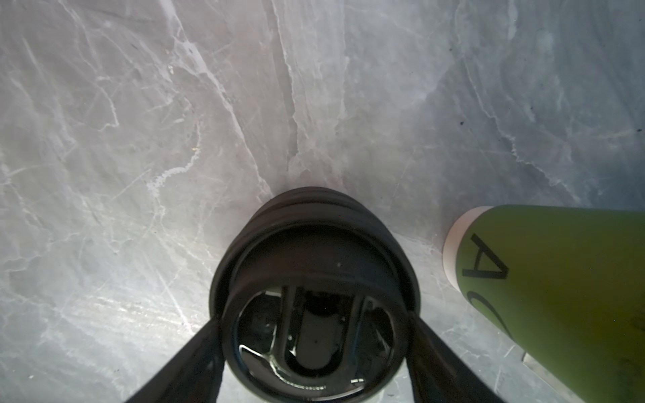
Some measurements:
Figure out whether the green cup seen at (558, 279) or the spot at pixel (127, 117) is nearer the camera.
the green cup seen at (558, 279)
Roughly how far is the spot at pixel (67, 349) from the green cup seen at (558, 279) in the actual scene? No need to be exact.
approx. 23 cm
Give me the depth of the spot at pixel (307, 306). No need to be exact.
approx. 8 cm
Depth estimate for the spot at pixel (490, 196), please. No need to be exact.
approx. 15 cm
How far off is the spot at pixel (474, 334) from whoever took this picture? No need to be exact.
approx. 17 cm
